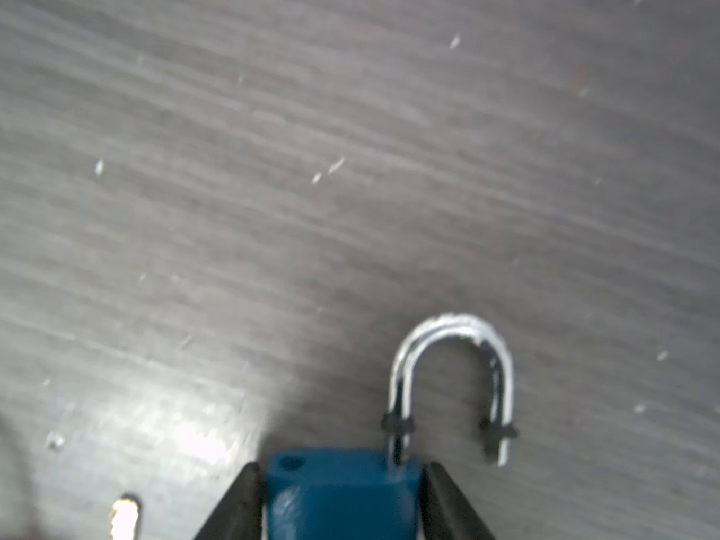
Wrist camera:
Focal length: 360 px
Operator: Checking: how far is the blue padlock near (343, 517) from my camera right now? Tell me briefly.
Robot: The distance from the camera to the blue padlock near (343, 517) is 79 millimeters.
